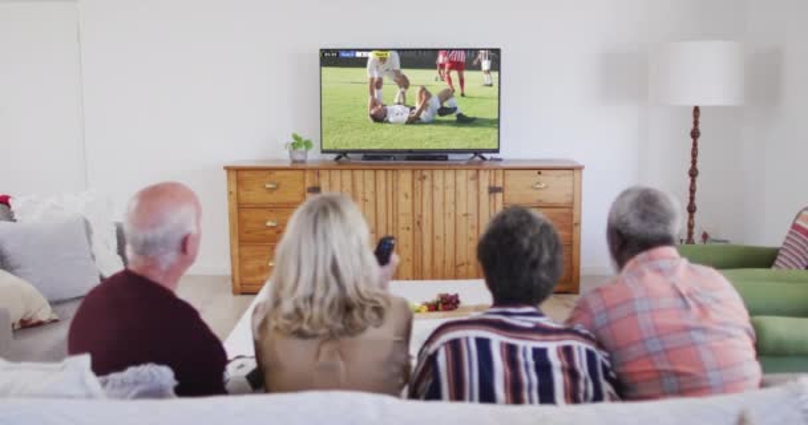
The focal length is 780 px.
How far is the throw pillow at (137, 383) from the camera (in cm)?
154.8
